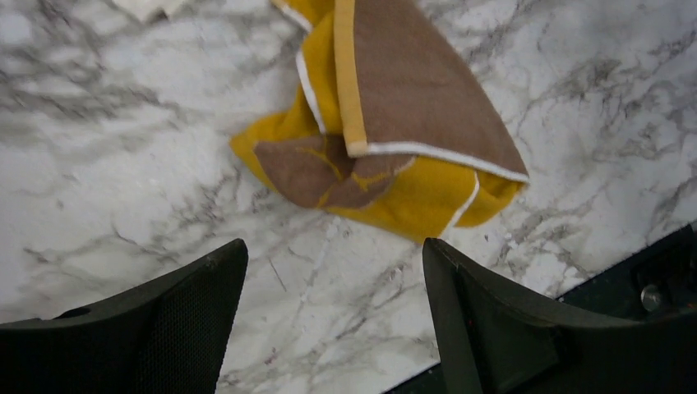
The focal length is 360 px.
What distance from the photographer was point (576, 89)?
36.5 cm

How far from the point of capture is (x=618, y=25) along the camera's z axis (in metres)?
0.377

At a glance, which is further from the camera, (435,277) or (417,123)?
(417,123)

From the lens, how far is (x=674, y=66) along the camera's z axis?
1.324 feet

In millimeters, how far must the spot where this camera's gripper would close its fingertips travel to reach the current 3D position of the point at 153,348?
80

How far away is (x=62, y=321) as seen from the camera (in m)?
0.065

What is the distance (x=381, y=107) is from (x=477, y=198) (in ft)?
0.366

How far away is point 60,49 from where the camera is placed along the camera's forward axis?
238 millimetres

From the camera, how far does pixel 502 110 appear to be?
34.0cm

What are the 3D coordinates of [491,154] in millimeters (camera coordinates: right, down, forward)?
(113, -38, 287)

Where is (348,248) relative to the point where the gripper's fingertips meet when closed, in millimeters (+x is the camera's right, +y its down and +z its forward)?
(4, 21, 153)

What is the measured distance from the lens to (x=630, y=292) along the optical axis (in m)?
0.396

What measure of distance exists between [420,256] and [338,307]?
86 millimetres

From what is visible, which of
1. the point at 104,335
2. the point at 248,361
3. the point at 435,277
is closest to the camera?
the point at 104,335

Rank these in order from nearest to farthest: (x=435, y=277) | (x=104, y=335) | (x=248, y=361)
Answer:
(x=104, y=335), (x=435, y=277), (x=248, y=361)

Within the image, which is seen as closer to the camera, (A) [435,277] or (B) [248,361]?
(A) [435,277]

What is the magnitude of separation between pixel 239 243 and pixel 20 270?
20.3cm

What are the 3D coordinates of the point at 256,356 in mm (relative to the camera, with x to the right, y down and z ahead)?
(-77, 125, 284)

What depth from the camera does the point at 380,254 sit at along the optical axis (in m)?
0.311

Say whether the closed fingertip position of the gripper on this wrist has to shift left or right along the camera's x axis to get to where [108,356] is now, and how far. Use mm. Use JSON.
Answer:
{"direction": "left", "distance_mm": 38}

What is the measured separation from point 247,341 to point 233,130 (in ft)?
0.545

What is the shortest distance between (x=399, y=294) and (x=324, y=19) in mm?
234

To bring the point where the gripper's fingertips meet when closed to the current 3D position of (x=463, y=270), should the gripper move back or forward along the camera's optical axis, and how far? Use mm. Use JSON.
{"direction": "back", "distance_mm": 43}

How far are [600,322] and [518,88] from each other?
1.083ft

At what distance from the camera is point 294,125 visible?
268 millimetres

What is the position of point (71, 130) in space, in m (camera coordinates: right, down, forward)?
(-0.192, -0.049, 0.242)

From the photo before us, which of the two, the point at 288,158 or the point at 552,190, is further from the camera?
the point at 552,190
